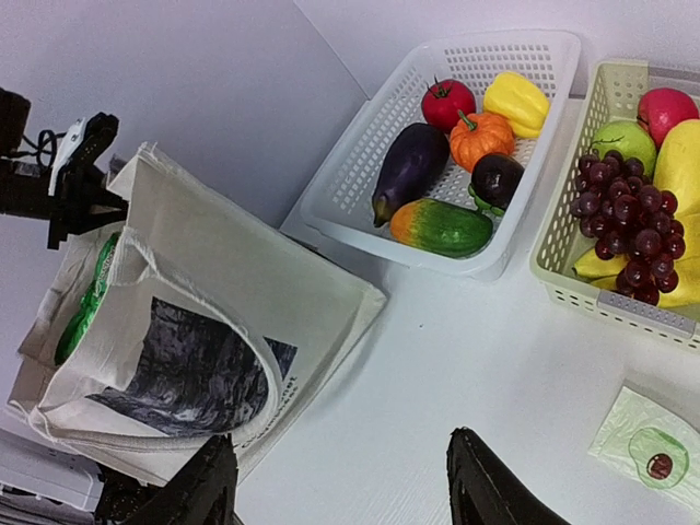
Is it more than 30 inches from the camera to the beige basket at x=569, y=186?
no

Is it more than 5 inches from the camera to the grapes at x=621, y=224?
yes

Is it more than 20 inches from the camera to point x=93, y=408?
no

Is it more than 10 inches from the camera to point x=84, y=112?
yes

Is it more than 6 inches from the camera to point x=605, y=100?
yes

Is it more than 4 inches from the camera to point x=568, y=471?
yes

